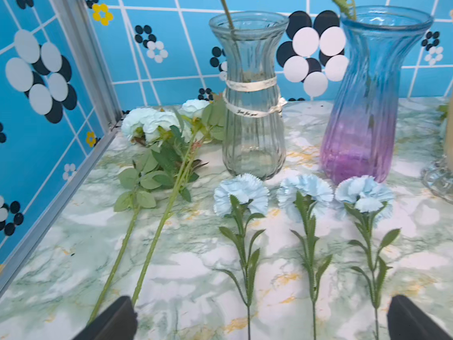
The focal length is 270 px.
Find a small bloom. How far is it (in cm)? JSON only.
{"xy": [245, 187], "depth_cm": 36.7}
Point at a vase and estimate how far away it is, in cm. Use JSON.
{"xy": [385, 30], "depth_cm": 28.3}
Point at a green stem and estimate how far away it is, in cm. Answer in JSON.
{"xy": [137, 208], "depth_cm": 38.6}
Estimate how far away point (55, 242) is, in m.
0.360
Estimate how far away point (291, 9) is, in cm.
54.5
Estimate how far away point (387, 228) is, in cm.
36.1
